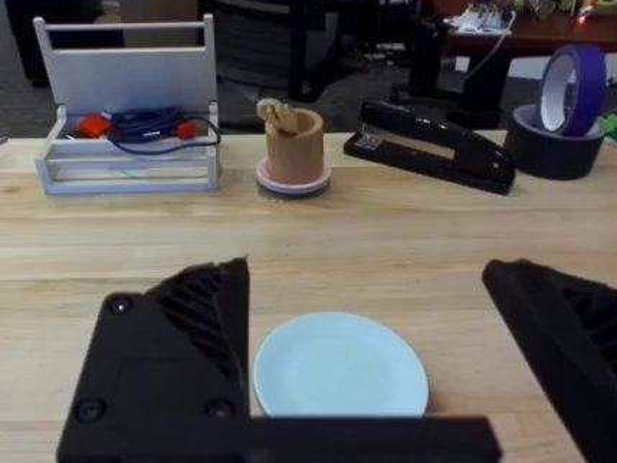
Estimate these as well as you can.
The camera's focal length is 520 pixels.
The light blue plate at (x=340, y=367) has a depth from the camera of 36.7 centimetres.
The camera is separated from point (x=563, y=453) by 33.2 centimetres.
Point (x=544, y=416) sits 35.2 centimetres from the camera.
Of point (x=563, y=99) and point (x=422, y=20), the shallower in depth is point (x=563, y=99).
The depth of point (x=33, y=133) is 253.7 centimetres.
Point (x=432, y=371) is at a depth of 37.4 centimetres.
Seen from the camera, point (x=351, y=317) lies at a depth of 39.9 centimetres.
